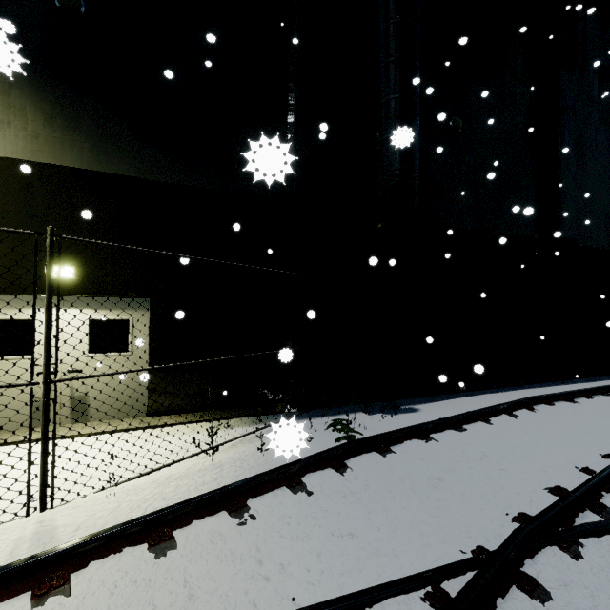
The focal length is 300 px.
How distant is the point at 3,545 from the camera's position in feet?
8.72

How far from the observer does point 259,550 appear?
8.60 ft

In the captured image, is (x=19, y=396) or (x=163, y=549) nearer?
(x=163, y=549)

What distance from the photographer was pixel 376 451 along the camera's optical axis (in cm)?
439

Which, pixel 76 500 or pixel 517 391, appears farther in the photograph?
pixel 517 391

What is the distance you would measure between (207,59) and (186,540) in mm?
8824

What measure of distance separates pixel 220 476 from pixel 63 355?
4.38 m

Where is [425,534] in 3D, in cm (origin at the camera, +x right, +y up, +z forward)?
(110, -209, 278)

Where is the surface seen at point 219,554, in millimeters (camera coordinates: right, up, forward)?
(-710, -2073, 2537)

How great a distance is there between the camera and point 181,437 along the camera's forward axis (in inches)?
217

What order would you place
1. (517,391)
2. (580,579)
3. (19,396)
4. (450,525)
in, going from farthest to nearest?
(517,391), (19,396), (450,525), (580,579)

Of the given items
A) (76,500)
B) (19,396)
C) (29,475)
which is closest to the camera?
(29,475)

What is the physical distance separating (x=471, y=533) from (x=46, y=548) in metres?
3.73

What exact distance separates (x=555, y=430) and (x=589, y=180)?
12269 millimetres

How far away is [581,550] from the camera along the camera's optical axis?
2.60 metres

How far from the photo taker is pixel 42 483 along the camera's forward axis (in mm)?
3232

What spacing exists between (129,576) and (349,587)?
1673 mm

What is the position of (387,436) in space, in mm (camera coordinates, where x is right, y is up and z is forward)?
(1245, -1979, 4605)

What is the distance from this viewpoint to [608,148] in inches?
509

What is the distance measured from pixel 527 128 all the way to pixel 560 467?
11.8m

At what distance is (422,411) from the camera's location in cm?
649

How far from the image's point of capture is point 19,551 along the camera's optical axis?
259 centimetres

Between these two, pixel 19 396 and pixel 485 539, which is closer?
pixel 485 539
